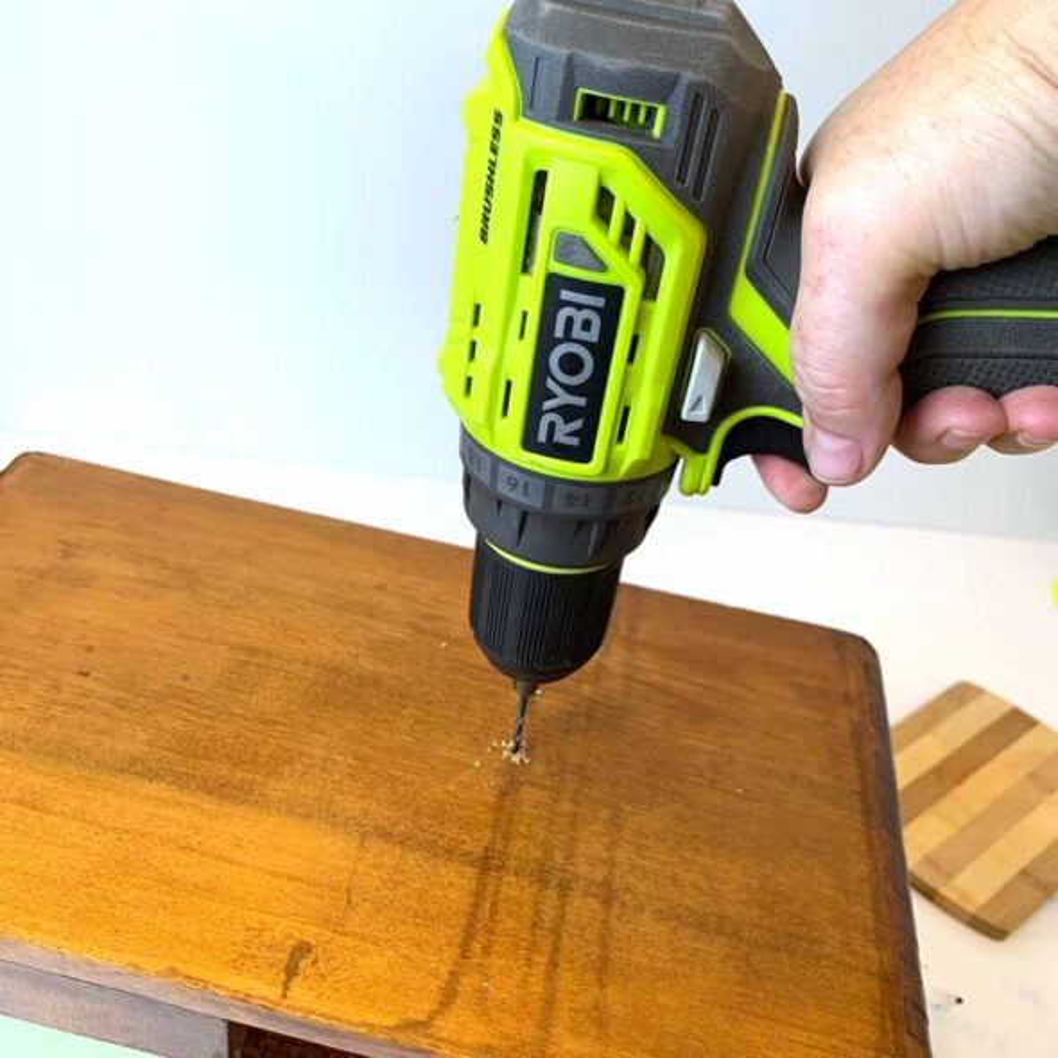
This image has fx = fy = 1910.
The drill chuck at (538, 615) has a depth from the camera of 0.571 m.
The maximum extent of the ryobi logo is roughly 0.049 m.
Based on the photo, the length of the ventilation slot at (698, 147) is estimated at 0.026 m.
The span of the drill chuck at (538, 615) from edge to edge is 0.041 m.
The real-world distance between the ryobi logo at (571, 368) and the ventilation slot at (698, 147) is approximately 0.069 m.
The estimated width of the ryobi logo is 0.020 m.
